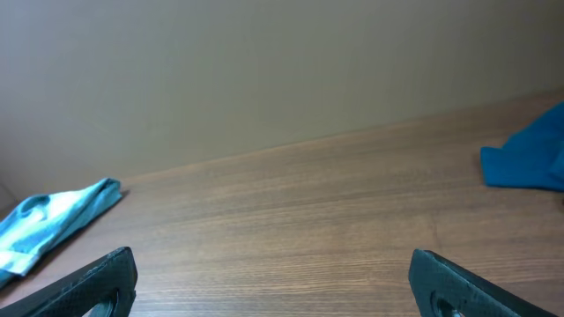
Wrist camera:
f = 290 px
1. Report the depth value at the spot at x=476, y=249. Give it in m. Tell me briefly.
Roughly 0.280 metres from the viewpoint.
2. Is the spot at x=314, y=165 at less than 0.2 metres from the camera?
no
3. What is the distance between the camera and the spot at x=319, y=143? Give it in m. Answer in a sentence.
Its depth is about 0.598 metres.
